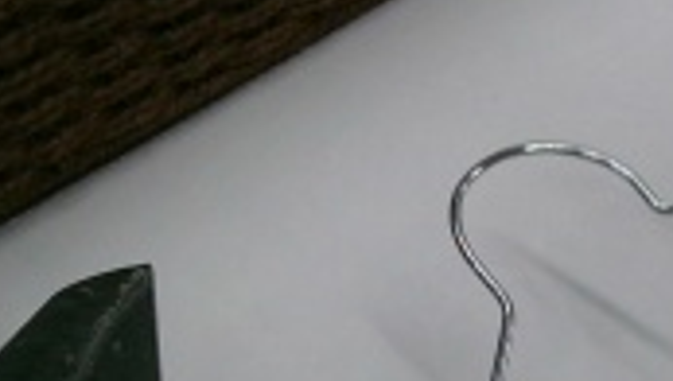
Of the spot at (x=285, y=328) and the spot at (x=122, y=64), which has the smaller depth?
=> The spot at (x=285, y=328)
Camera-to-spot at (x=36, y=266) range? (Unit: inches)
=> 10.3 in
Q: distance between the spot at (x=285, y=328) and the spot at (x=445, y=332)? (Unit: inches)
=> 1.7 in
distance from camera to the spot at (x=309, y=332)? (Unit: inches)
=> 8.9 in
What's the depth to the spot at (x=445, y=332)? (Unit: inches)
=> 8.6 in
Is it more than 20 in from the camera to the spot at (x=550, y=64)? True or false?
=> False
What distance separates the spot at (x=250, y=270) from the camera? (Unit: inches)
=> 9.7 in
